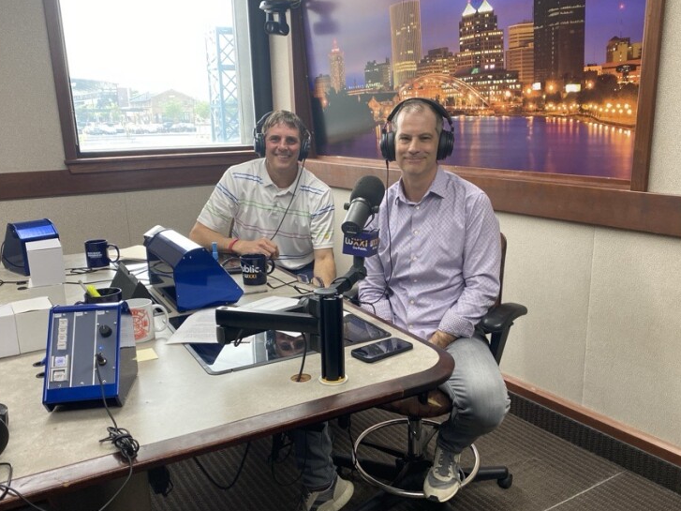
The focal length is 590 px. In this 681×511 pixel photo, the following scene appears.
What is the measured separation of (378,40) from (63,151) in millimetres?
1903

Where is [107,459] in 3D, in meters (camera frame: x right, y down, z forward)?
(-0.38, 0.34, 0.99)

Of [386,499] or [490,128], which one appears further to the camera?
[490,128]

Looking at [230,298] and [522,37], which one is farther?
[522,37]

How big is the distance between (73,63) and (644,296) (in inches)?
128

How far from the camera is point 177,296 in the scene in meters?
1.72

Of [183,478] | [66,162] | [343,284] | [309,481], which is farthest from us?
[66,162]

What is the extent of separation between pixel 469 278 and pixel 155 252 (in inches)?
39.5

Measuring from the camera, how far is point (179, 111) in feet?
12.9

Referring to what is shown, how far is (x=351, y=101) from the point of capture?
3457 millimetres

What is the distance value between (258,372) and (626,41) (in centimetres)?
165

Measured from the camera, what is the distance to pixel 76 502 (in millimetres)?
1393

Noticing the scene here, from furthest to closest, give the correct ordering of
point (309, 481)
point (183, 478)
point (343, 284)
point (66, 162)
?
point (66, 162), point (183, 478), point (309, 481), point (343, 284)

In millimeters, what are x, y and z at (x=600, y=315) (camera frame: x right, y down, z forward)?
(964, 222, 2145)

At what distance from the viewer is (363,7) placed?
321 cm

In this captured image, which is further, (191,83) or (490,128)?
(191,83)

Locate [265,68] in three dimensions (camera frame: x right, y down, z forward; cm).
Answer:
(-51, -127, 411)

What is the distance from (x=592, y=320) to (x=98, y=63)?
3.08 m

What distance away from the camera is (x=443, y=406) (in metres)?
1.65

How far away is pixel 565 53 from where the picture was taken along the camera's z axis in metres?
2.19

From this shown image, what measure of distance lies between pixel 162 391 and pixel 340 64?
2.69 meters

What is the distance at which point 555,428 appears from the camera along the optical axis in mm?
2360

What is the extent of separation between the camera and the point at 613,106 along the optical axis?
206 cm
